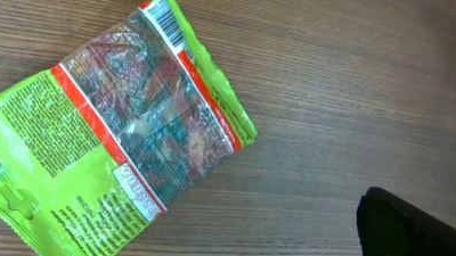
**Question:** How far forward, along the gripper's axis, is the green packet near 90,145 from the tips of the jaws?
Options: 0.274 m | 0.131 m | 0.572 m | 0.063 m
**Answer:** 0.131 m

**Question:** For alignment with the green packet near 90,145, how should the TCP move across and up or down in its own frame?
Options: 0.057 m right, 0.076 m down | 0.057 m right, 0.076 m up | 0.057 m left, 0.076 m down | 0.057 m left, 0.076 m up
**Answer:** 0.057 m left, 0.076 m down

